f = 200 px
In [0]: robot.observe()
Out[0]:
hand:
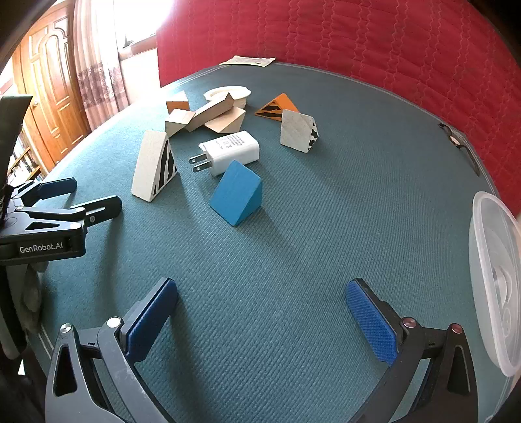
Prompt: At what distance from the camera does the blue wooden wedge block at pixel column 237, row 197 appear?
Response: Approx. 0.134 metres

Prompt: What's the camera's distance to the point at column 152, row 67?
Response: Approx. 1.001 metres

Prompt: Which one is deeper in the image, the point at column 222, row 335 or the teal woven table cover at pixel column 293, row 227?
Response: The teal woven table cover at pixel column 293, row 227

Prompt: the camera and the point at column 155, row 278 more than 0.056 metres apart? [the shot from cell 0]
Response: Yes

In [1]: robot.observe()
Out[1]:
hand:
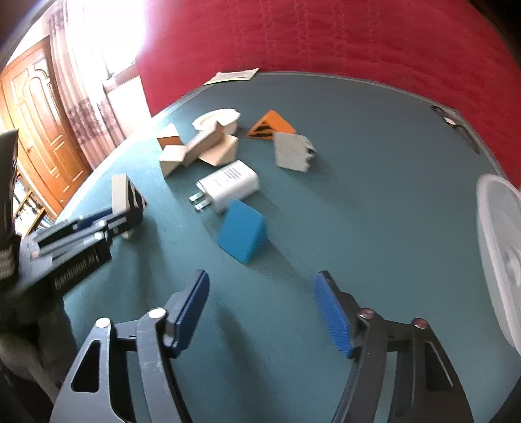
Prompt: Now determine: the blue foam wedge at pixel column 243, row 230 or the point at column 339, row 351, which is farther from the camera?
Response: The blue foam wedge at pixel column 243, row 230

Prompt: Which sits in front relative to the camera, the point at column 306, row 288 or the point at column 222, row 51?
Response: The point at column 306, row 288

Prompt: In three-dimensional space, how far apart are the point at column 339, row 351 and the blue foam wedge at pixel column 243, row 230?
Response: Approx. 0.101 metres

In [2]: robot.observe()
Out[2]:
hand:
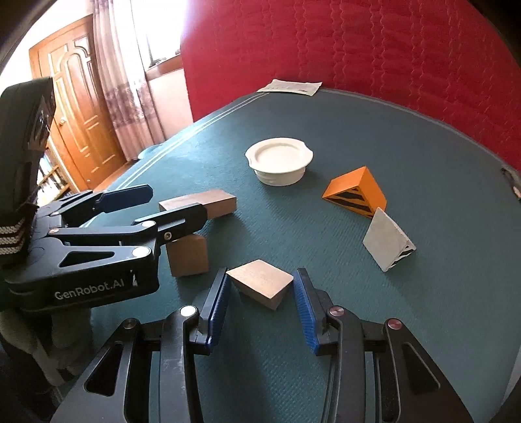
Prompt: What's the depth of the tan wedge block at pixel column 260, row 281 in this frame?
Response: Approx. 0.110 metres

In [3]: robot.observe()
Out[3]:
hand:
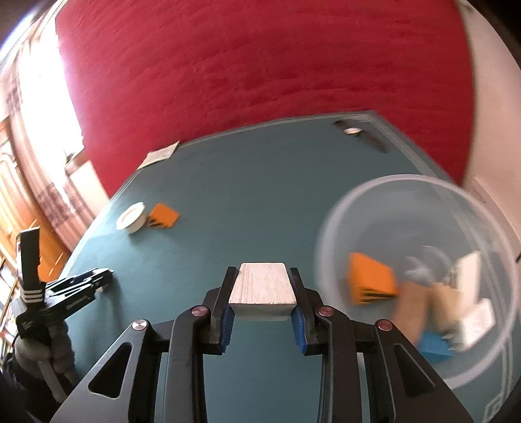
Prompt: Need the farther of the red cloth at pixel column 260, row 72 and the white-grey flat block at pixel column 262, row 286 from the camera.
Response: The red cloth

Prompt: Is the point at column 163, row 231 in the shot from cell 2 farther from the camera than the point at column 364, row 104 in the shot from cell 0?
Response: No

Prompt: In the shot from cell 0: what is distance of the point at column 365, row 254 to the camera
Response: Approx. 0.122 metres

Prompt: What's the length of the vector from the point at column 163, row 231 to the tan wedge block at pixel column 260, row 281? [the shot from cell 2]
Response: Approx. 0.061 metres

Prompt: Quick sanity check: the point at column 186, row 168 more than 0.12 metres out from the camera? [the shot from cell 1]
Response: Yes

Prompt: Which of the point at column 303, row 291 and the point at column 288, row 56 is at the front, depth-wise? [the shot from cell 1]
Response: The point at column 303, row 291

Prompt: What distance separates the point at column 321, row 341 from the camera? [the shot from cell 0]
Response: Approx. 0.092 metres

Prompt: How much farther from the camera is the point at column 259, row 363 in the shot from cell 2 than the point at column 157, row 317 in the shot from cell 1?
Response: 0.030 metres

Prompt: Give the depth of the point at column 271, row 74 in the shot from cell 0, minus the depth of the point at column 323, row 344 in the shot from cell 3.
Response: 0.306 metres

